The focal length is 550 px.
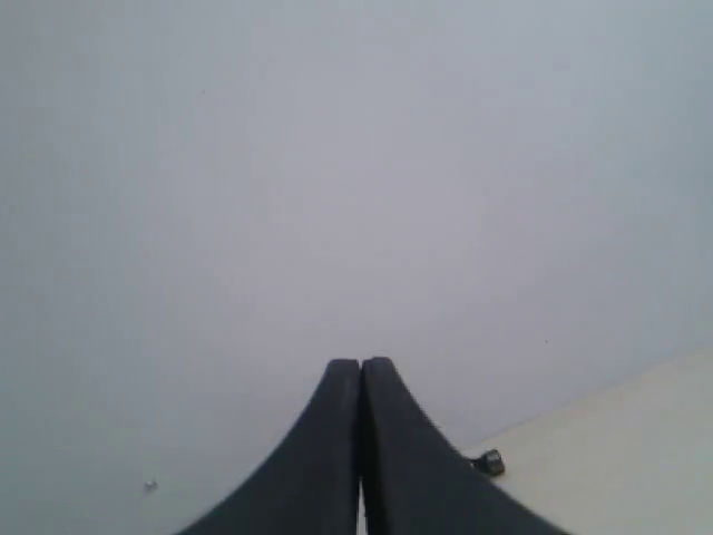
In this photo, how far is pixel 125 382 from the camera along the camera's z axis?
25.49 inches

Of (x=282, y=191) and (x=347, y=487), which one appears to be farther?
(x=282, y=191)

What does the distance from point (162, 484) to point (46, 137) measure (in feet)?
1.397

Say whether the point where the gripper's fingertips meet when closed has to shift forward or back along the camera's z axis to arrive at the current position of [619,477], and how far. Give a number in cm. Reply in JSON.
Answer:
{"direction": "forward", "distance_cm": 38.5}

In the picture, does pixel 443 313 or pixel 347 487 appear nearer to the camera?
pixel 347 487

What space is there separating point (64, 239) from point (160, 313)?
13.4 cm

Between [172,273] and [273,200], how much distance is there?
143mm

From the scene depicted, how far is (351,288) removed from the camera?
0.640m

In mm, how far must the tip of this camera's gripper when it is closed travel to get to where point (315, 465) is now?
45

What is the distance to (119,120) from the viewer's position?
601 millimetres

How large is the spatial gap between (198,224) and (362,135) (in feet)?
0.685

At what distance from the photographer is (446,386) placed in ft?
2.192

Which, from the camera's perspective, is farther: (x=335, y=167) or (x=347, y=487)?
(x=335, y=167)

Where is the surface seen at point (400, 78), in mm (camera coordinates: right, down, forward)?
(49, -180, 598)

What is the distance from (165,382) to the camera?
0.650m

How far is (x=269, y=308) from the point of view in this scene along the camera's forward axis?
63.8 centimetres

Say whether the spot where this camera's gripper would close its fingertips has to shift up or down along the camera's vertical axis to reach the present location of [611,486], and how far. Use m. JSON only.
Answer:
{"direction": "down", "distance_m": 0.185}

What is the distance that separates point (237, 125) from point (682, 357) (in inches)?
22.64

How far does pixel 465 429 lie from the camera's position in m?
0.676

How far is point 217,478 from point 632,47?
27.00 inches

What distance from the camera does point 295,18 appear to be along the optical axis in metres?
0.588

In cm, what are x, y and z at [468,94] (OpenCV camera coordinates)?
(12.4, -16.4, 60.2)

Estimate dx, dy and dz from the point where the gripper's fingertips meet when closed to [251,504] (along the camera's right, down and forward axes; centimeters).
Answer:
(-1.4, -0.3, -5.4)

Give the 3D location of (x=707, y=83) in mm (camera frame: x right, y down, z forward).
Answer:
(383, -175, 601)

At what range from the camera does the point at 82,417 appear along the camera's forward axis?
0.653 meters
